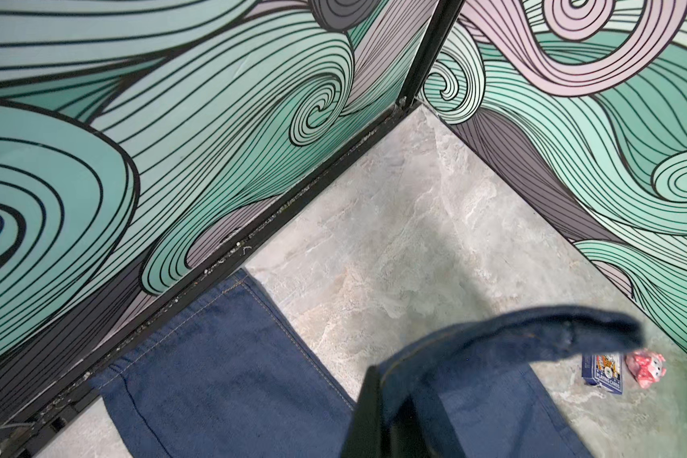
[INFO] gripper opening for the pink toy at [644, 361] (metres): 0.058
